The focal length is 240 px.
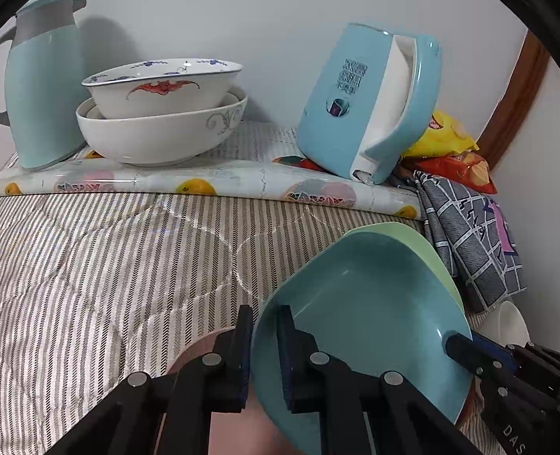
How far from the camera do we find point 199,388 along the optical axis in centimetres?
5.6

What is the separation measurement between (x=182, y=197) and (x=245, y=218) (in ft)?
0.22

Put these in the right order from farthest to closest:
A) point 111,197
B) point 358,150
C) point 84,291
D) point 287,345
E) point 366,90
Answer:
point 358,150
point 366,90
point 111,197
point 84,291
point 287,345

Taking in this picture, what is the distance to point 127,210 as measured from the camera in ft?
0.64

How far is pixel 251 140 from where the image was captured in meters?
0.32

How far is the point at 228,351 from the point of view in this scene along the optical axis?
78 millimetres

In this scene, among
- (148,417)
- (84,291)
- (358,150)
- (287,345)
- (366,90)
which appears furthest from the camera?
(358,150)

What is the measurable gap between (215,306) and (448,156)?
41.2 centimetres

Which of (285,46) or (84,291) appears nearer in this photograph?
(84,291)

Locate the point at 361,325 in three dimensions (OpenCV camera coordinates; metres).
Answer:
(0.053, 0.061, 0.140)

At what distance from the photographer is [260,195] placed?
0.756 feet

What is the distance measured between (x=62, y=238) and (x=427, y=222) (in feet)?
1.32

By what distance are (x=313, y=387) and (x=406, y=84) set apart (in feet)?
0.80

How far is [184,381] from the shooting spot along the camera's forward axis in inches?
2.25

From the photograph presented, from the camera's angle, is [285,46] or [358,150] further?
[285,46]

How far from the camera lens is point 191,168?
220mm

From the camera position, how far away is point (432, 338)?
138 millimetres

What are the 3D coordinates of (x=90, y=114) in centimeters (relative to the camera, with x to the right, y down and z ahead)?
(-19.8, -13.0, 17.9)

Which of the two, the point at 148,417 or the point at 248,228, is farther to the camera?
the point at 248,228

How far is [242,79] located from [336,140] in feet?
0.60

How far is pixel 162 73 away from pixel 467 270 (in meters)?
0.46

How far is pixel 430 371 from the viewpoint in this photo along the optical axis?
0.411ft

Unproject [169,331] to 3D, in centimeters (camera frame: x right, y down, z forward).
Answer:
(-7.5, 7.0, 14.1)
